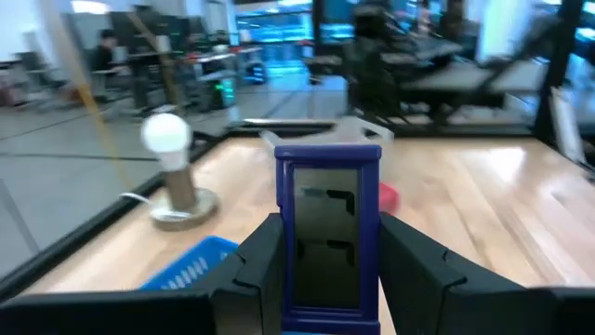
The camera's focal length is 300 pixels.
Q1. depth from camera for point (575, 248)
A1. Looks like 36.2 cm.

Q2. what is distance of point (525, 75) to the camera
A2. Roughly 91.7 cm from the viewpoint.

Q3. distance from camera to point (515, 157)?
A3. About 62.9 cm from the camera.

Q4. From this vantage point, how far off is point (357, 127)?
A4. It's 62.0 cm away.

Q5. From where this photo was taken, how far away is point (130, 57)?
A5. Depth: 393.1 cm.

